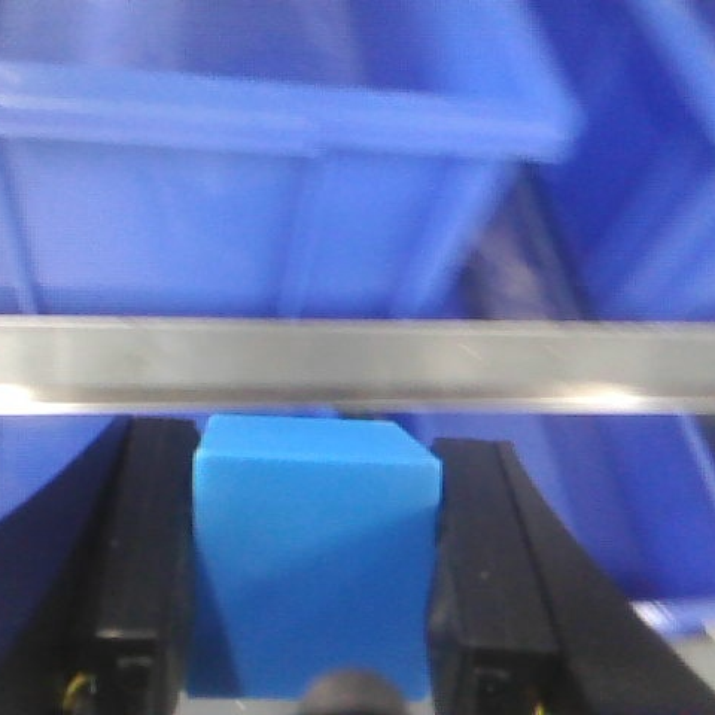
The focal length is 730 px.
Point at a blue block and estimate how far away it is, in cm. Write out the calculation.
Location: (315, 572)
Edges: (315, 675), (318, 418)
Apparent size = √((318 − 315)² + (675 − 418)²) = 257 px
Physical size ≈ 3.8 cm
Depth = focal length × physical size ÷ apparent size = 730 × 3.8 ÷ 257 = 10.8 cm
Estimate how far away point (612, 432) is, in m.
0.990
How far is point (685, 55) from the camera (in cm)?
35.8
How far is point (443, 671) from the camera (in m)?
0.088
